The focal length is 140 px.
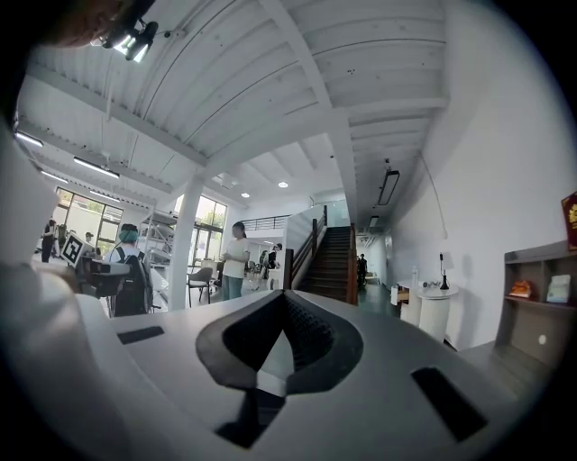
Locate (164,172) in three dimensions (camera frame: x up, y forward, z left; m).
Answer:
(1.212, 2.359, 2.713)

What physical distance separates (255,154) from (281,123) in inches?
20.78

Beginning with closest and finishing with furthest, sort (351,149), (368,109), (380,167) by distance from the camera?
(368,109) < (351,149) < (380,167)

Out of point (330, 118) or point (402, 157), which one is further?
point (402, 157)

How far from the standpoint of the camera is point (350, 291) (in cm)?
234.3

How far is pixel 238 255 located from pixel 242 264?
0.162m

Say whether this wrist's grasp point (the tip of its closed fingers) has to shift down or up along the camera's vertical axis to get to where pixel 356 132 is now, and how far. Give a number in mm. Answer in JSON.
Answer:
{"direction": "up", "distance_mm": 1266}

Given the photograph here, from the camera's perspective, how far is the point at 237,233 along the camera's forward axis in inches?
79.14

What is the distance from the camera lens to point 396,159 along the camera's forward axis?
5.687 feet

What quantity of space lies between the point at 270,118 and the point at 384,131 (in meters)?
1.448

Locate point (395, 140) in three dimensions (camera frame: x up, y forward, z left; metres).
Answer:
(1.187, 1.386, -1.515)

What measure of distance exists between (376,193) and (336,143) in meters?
2.137

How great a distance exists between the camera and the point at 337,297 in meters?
2.819

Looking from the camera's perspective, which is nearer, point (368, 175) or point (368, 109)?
point (368, 109)

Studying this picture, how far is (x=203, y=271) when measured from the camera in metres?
2.205

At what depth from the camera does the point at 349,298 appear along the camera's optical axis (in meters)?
2.307

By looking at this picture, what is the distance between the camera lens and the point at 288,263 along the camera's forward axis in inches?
121.21

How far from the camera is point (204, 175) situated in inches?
84.48

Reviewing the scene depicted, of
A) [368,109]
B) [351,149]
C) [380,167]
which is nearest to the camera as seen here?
[368,109]

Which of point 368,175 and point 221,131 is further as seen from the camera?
point 368,175

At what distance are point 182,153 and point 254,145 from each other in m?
1.217

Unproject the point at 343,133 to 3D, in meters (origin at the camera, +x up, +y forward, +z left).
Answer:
(1.002, 1.245, -0.636)

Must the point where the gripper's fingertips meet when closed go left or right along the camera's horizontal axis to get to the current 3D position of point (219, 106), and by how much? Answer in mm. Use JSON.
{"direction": "left", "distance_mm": 745}

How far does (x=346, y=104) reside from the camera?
970 millimetres

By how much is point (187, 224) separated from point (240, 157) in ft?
4.817

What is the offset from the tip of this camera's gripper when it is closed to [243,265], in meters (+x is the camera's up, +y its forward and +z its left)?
(-0.528, 1.832, 0.606)

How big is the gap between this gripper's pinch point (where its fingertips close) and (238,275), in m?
1.971
